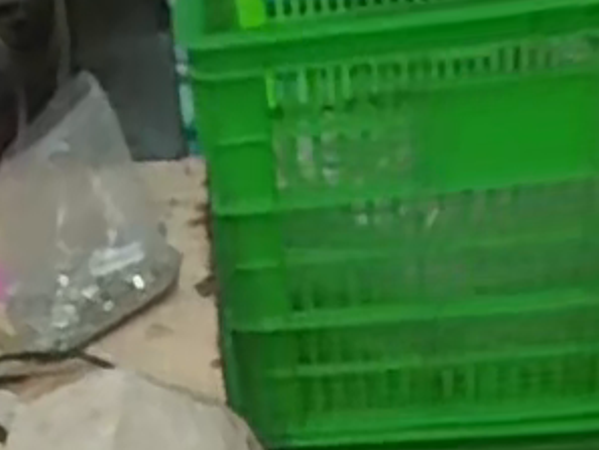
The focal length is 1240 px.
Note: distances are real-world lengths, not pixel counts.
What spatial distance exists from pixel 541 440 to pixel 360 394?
1.132ft

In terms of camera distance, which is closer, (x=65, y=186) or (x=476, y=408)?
(x=65, y=186)

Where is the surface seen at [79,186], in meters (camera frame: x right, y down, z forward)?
(-0.181, -0.032, 1.015)

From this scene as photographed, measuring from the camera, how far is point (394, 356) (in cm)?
236.5

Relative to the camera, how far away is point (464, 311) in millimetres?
2391

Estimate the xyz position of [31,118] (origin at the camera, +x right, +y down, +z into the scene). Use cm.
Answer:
(-46.1, -18.5, 211.1)

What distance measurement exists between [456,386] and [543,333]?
17.3cm

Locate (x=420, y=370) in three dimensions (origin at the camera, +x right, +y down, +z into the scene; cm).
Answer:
(21.6, 26.3, 229.8)

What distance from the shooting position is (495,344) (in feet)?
7.414

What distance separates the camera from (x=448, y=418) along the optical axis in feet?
7.220

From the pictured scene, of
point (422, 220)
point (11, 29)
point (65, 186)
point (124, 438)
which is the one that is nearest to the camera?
point (124, 438)

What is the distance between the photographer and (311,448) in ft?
7.626

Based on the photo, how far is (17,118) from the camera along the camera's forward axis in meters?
2.139

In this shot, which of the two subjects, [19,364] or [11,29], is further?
[11,29]

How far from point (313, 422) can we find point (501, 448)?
350mm

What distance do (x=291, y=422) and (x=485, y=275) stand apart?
2.367 feet

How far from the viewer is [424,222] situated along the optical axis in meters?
2.798

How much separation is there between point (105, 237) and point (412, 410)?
4.253 ft

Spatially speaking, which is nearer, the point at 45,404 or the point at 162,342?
the point at 45,404

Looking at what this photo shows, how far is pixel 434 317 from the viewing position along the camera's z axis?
8.022ft

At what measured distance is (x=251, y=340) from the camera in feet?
8.081

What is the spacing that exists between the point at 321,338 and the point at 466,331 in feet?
1.060

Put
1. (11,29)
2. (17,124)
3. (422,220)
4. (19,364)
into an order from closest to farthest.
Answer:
1. (19,364)
2. (11,29)
3. (17,124)
4. (422,220)
